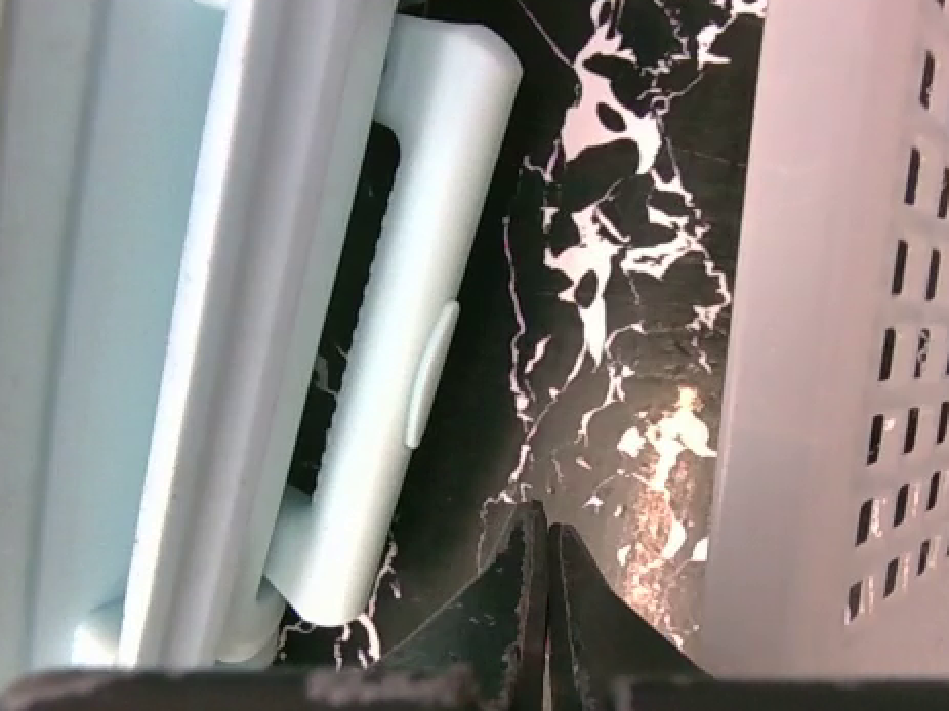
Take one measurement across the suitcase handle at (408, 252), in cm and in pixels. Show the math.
Actual size ≈ 16.2 cm
Endpoints: (321, 623), (462, 25)
Size in the image = √((462 - 321)² + (623 - 25)²) = 614 px
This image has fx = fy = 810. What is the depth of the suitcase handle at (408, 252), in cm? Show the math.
Distance = focal length × actual size / size in the image = 810 × 16.2 / 614 = 21.4 cm
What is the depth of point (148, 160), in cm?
14.1
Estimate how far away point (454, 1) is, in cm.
21.6
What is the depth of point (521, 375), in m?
0.223
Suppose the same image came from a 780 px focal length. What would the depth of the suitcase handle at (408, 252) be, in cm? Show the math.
Distance = focal length × actual size / size in the image = 780 × 16.2 / 614 = 20.6 cm
